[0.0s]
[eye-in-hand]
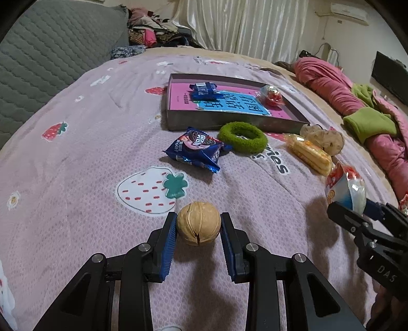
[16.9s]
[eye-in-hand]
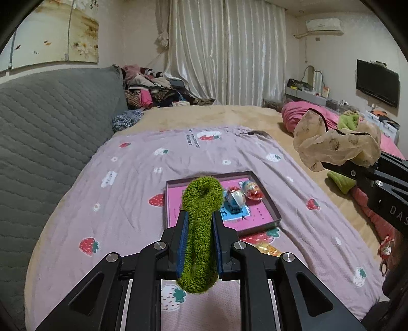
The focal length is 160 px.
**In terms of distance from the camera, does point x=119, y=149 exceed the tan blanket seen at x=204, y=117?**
No

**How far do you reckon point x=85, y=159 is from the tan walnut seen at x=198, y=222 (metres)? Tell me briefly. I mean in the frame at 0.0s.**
Somewhere around 0.179 m.

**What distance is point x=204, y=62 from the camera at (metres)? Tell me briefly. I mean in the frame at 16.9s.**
The depth is 2.078 m.

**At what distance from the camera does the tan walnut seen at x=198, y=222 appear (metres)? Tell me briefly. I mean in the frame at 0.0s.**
I'd estimate 0.100 m.

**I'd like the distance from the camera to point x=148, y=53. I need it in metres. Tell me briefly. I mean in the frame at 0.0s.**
0.950 m, roughly.

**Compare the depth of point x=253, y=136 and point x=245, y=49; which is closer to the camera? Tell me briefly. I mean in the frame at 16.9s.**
Point x=253, y=136 is nearer the lens.

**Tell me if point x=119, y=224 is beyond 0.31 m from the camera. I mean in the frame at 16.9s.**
Yes

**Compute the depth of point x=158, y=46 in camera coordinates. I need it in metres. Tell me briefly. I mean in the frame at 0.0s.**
It's about 1.339 m away.

